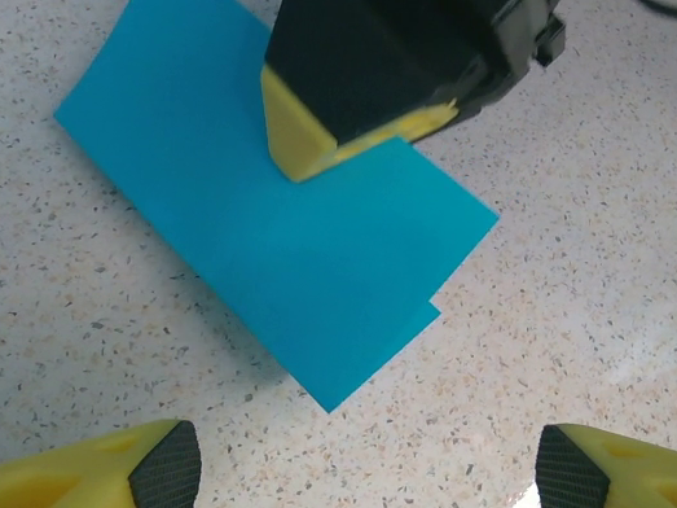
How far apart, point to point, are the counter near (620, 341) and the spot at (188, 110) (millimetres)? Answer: around 263 mm
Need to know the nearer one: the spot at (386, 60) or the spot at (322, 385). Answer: the spot at (386, 60)
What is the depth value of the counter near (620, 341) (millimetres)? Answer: around 285 mm
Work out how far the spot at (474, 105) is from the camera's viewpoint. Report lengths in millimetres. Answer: around 165 mm
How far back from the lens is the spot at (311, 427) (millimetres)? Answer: around 231 mm
